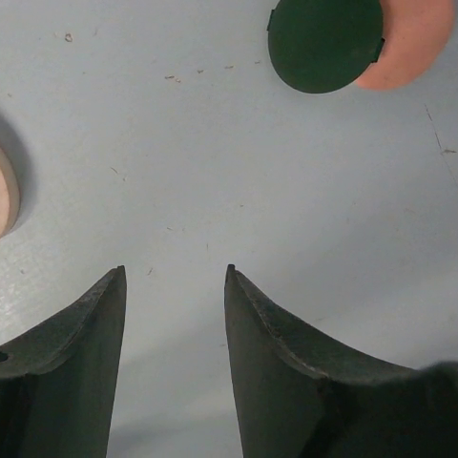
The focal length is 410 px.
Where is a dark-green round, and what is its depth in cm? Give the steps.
Pixel: (324, 32)
Edges: (268, 46), (381, 46)
Size in the image = 381 - 268 = 113 px
True size ≈ 5.1 cm
Depth = focal length * true size / size in the image = 410 * 5.1 / 113 = 18.5 cm
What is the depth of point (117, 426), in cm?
33.3
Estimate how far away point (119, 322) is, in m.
0.128
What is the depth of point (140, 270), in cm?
26.9
